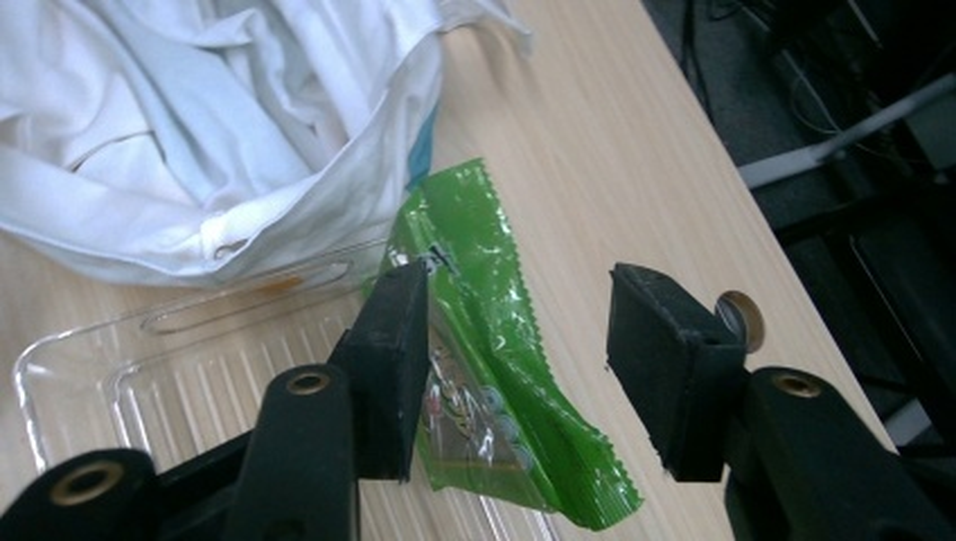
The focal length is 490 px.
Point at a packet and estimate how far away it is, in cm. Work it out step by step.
Position in the image: (508, 445)
Edges: (402, 207), (544, 509)
Span in the image = sqrt((544 - 402)^2 + (509 - 207)^2) = 334 px
Physical span ≈ 10.3 cm
Depth = focal length * physical span / span in the image = 490 * 10.3 / 334 = 15.1 cm
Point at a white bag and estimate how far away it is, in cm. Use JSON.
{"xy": [217, 120], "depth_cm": 26.4}
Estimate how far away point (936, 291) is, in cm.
77.9
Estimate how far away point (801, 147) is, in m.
1.433
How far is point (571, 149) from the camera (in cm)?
36.8
